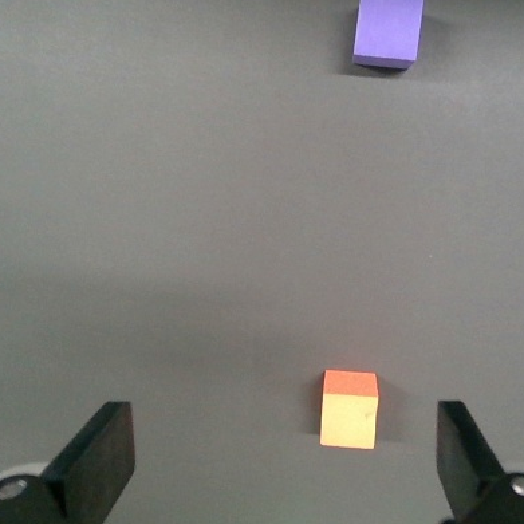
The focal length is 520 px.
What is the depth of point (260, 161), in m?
0.59
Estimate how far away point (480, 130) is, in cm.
56.8
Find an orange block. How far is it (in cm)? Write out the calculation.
Pixel: (349, 414)
Edge pixels: (346, 447), (352, 371)
Size in the image = √((352 − 346)² + (447 − 371)²) = 76 px
True size ≈ 8.5 cm
Distance = focal length × true size ÷ size in the image = 520 × 8.5 ÷ 76 = 58.2 cm
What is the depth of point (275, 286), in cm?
61.2
